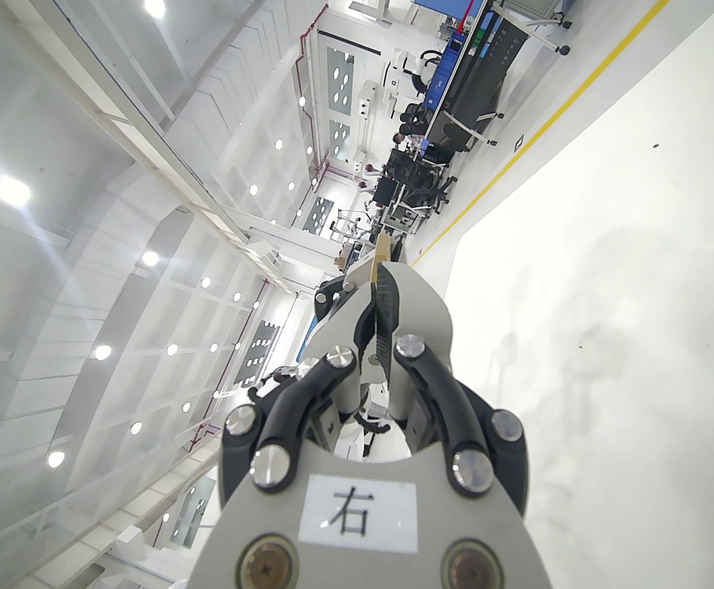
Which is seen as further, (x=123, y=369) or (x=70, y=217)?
(x=123, y=369)

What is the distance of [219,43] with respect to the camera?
312.9cm

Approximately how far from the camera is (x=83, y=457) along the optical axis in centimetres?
317.7

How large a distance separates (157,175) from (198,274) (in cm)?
184.9

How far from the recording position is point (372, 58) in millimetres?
4593

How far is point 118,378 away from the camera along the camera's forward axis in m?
3.443

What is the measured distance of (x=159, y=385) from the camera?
425.7 cm

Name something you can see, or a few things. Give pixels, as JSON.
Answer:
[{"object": "slim brass key", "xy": [382, 253]}]

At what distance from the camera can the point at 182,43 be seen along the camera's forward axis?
271.0 centimetres

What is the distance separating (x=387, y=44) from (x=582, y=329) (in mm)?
5968

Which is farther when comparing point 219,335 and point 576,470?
point 219,335

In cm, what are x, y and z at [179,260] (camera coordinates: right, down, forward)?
(-252.5, -49.8, 389.5)

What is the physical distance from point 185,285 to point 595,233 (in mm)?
4850

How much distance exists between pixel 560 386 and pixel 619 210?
0.514 ft

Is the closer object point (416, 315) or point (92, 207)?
point (416, 315)

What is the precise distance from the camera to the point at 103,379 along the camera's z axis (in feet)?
10.448

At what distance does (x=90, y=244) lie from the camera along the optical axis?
8.409 feet

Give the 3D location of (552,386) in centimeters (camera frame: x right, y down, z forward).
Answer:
(17.1, 8.0, 23.5)
